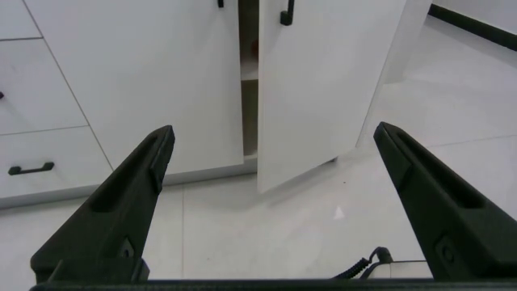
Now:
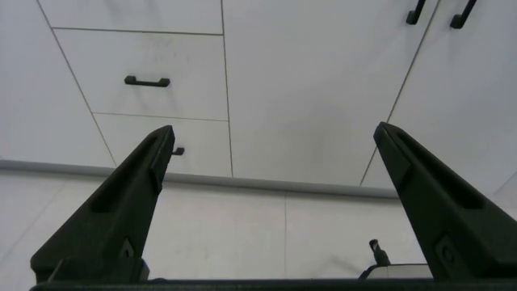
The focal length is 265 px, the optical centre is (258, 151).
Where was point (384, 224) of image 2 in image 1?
[275, 198]
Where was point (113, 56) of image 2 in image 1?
out of view
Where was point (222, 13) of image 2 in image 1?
[31, 15]
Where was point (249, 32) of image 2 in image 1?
[69, 32]
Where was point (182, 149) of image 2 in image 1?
[51, 164]
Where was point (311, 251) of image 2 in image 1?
[205, 238]
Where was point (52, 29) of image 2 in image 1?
out of view
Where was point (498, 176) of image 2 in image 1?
[355, 136]
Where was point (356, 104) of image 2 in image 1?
[207, 90]
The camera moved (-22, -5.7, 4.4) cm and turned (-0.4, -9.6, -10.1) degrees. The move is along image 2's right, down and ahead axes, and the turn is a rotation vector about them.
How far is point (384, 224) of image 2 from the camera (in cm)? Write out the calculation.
Same point in image 1: (275, 198)
Lens distortion: small
With the camera's turn undone = (275, 198) rotated by (0.4, 9.6, 10.1) degrees = (312, 203)
Disparity in x = 312 - 384 = -72 px
Pixels from centre = 312 - 258 = 54 px
Depth = (focal length * move right - pixels from centre * move ahead) / disparity = (265 * (-22) - 54 * 4.4) / (-72) = (-5830 - 237.6) / (-72) = -6067.6 / (-72) = 84.3 cm
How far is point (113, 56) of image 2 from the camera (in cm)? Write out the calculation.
Same point in image 1: out of view, so can't triangulate
Depth by eye: about 59.4 cm
